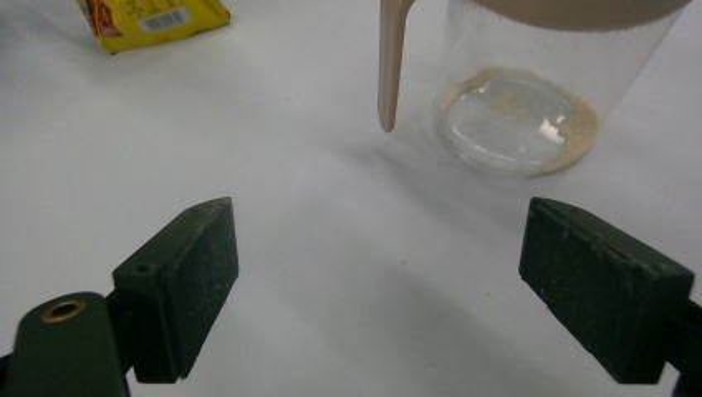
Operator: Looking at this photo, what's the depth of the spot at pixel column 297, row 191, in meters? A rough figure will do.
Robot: 0.18 meters
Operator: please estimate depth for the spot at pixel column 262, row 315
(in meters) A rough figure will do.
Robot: 0.15 meters
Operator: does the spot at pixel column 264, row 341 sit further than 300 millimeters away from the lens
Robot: no
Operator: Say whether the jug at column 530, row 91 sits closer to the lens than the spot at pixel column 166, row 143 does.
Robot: yes
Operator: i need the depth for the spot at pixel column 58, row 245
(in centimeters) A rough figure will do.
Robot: 18 centimeters
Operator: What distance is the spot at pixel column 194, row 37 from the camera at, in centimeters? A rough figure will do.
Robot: 27 centimeters
